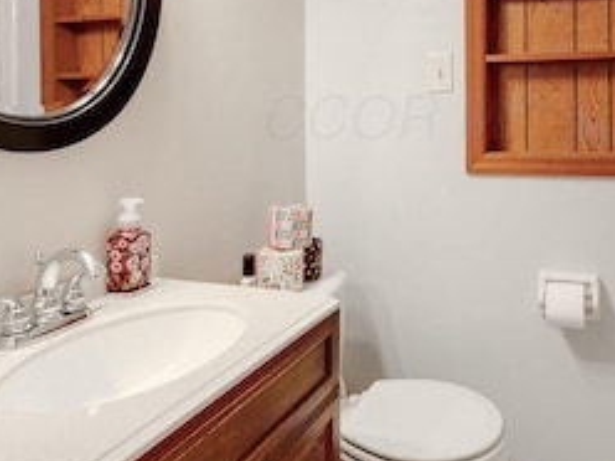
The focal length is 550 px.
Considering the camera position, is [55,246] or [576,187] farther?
[576,187]

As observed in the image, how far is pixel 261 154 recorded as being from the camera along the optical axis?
1.70m

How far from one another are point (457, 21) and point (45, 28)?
1.07 metres

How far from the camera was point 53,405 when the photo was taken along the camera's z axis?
1063 millimetres

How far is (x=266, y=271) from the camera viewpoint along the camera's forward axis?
1526mm

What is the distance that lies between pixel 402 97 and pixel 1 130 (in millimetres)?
1076

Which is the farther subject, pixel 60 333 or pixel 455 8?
pixel 455 8

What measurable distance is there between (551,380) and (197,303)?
3.58ft

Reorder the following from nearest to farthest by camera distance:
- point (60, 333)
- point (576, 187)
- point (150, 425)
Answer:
point (150, 425)
point (60, 333)
point (576, 187)

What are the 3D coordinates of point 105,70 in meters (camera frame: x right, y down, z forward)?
(-0.39, -0.34, 1.19)

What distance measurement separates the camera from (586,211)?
150cm

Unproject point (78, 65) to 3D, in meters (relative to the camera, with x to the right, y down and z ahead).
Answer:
(-0.43, -0.34, 1.15)

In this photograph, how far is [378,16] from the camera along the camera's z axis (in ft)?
5.52

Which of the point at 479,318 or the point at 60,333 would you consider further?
the point at 479,318

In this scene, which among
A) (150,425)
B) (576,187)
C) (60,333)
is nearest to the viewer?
(150,425)

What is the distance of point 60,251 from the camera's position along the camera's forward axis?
106 cm

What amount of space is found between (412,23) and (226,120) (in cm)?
64

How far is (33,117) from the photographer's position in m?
1.08

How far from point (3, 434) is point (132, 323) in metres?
0.39

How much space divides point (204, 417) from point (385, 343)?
113 centimetres

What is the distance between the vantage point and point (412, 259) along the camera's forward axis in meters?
1.80

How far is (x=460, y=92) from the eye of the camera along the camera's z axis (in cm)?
160

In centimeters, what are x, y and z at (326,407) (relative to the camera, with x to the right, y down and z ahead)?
(6, 32, 118)
